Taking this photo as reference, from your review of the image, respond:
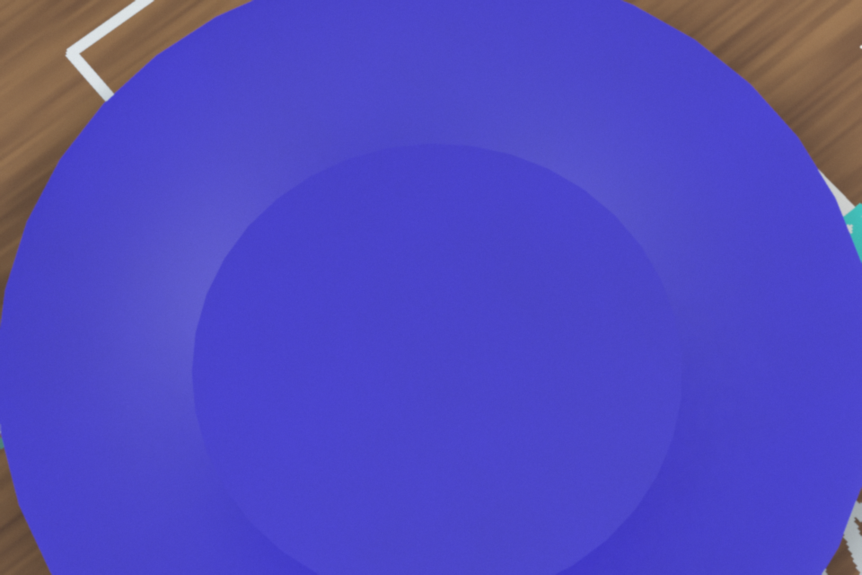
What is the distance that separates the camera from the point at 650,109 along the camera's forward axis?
55.7 cm

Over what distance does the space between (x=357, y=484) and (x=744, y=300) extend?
0.090 metres

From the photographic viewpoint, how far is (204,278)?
0.549 m

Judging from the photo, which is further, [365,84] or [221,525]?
[365,84]

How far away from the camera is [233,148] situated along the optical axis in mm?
555

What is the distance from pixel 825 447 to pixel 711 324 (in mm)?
37

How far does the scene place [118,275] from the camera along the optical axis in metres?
0.542

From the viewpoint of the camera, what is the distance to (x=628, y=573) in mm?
521

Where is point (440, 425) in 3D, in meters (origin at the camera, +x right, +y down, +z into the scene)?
(0.002, 0.029, 0.537)

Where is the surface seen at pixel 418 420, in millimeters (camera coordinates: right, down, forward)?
(-3, 28, 537)

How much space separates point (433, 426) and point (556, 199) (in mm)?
58

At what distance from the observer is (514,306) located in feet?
1.795

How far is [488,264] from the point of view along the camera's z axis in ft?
1.807

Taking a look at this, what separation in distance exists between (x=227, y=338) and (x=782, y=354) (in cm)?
11.6

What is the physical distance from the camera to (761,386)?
0.534 metres

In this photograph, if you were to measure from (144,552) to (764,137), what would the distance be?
15.8 centimetres

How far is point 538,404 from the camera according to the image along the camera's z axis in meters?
0.539

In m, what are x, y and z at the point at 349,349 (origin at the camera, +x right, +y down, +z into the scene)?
(-0.017, 0.013, 0.543)

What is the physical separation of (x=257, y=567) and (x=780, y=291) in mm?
123
